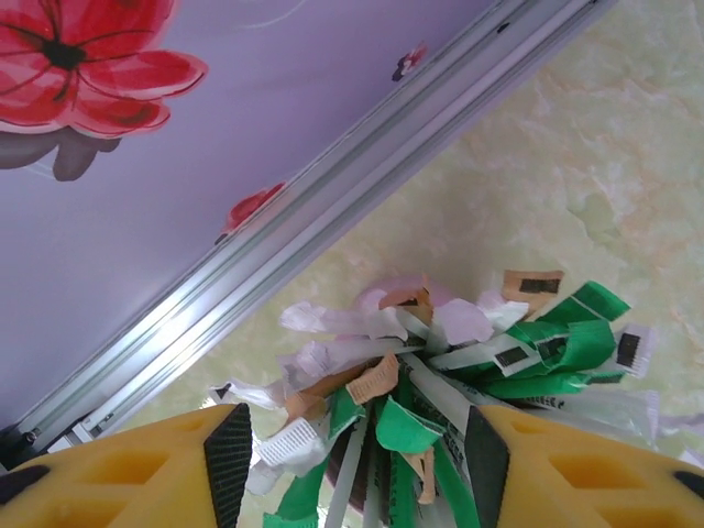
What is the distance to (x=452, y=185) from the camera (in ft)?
1.10

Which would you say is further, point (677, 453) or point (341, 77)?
point (677, 453)

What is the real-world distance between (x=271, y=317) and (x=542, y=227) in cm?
22.4

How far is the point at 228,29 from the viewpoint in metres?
0.16

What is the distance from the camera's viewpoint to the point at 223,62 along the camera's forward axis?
0.18 meters

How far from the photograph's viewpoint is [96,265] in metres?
0.25

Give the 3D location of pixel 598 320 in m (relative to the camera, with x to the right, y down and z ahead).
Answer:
(0.069, 0.016, 0.120)

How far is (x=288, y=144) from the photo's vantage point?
308 millimetres

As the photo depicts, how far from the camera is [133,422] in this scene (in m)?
0.36

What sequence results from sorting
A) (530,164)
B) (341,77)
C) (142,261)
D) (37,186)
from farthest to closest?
(530,164) > (142,261) > (341,77) > (37,186)

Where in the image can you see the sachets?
(440, 352)

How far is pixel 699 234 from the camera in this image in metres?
0.33

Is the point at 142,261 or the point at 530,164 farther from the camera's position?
the point at 530,164

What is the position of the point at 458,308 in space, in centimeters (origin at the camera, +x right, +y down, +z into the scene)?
(3.1, 1.3, 12.6)

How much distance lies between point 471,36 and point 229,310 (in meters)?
0.31

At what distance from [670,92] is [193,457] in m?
0.41

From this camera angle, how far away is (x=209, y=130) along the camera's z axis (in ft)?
0.70

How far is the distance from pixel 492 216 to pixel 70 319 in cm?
31.2
